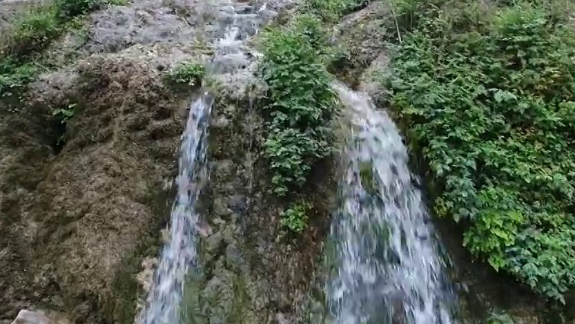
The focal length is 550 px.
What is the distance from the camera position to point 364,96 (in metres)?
6.70

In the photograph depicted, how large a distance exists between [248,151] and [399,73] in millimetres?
2165

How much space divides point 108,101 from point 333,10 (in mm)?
3714

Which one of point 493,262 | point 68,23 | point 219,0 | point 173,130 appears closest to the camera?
point 493,262

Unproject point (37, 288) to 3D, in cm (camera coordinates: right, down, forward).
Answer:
(-267, 135, 629)

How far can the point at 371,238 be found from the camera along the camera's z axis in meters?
5.63

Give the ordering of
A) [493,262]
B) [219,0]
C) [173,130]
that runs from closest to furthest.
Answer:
1. [493,262]
2. [173,130]
3. [219,0]

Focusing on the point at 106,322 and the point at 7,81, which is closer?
the point at 106,322

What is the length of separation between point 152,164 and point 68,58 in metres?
2.44

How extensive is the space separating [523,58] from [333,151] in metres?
2.65

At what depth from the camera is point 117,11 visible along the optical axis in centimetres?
840

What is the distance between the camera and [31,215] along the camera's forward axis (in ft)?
21.6

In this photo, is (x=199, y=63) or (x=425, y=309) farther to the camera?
(x=199, y=63)

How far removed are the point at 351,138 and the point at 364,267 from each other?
1410mm

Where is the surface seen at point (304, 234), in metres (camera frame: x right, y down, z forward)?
(0.18, 0.72, 5.56)

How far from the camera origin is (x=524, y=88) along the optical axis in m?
6.13

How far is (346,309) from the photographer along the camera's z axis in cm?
531

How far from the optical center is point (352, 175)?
5.90 metres

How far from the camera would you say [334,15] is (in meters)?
8.27

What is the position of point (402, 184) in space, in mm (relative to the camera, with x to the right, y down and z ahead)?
(1255, 247, 5908)

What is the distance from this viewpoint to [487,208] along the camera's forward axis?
17.6 feet

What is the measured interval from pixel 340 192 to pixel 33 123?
3873mm
